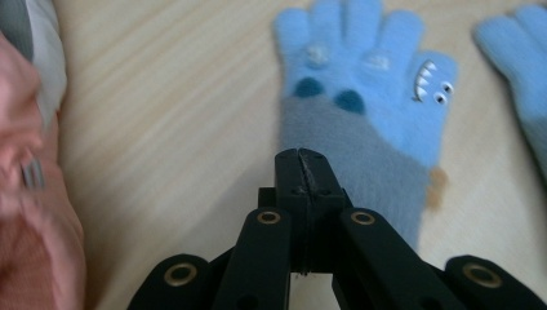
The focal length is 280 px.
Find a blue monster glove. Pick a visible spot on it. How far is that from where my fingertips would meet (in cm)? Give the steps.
Where the fingertips would meet: at (298, 171), depth ≈ 11.2 cm
Blue monster glove: at (360, 102), depth ≈ 11.3 cm
Ahead = object depth - fingertip depth = 11.3 - 11.2 = 0.1 cm
Right of the fingertips ≈ 2.5 cm
Down from the fingertips ≈ -2.8 cm
Distance = sqrt(ahead^2 + right^2 + down^2) = sqrt(0.1^2 + 2.5^2 + (-2.8)^2) = 3.8 cm
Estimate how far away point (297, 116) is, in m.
0.12
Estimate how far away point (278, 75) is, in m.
0.14
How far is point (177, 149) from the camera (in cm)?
12.9
